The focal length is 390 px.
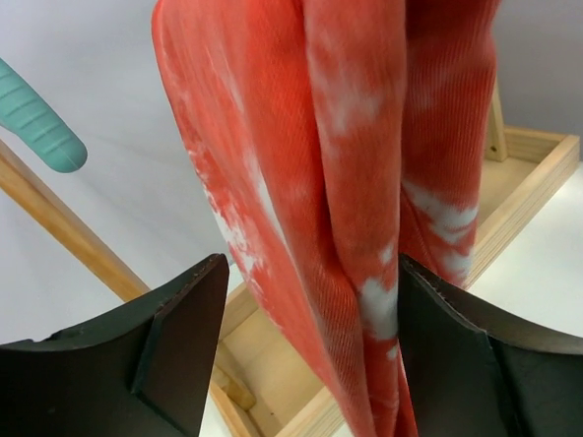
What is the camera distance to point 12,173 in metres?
0.277

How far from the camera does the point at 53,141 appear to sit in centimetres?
14.8

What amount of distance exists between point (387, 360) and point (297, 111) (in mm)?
89

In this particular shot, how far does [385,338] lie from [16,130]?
0.498 feet

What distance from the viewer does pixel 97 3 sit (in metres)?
0.514

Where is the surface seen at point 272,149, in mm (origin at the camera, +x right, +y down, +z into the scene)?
(-5, -19, 104)

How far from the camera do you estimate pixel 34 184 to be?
298 millimetres

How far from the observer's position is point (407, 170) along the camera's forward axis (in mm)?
119

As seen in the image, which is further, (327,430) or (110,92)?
(110,92)

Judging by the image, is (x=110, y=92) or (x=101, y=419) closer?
(x=101, y=419)

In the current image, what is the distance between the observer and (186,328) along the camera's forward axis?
10.4cm

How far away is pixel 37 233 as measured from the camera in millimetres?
548

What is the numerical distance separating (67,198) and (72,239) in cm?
29.1

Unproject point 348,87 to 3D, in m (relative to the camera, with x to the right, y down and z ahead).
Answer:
(0.013, -0.029, 0.085)

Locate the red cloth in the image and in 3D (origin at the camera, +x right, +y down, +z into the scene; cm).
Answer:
(349, 173), at (1.4, -1.1, 9.5)

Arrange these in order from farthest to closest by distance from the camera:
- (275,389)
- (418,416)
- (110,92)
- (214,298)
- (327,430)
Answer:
(110,92) > (275,389) > (327,430) > (214,298) > (418,416)

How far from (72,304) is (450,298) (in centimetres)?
64.2

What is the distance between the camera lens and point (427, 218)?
127 millimetres
